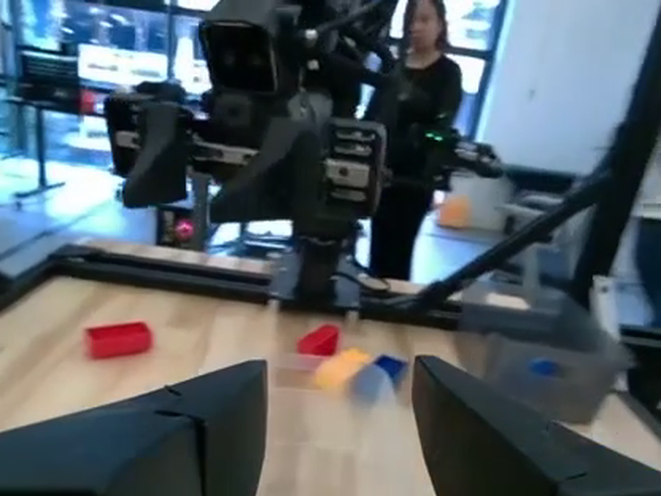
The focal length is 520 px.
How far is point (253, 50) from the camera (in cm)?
30.1
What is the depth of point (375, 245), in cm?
221.1
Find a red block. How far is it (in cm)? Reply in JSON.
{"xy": [116, 341], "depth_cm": 53.6}
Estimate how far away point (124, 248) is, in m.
0.830
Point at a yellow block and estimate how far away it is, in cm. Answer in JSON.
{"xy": [336, 372], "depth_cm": 54.2}
